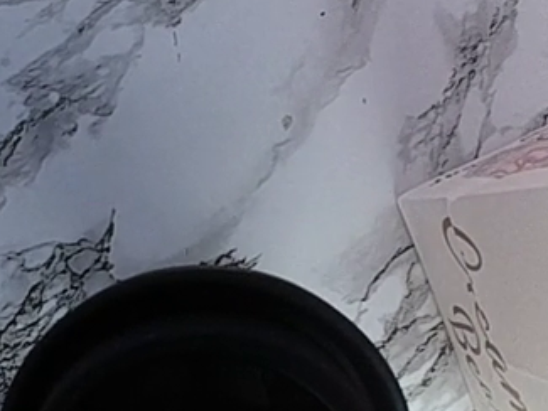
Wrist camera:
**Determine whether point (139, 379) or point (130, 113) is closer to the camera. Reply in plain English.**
Point (139, 379), I think.

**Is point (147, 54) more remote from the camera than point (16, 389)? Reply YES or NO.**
YES

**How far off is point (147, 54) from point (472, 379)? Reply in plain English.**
My estimate is 186 mm.

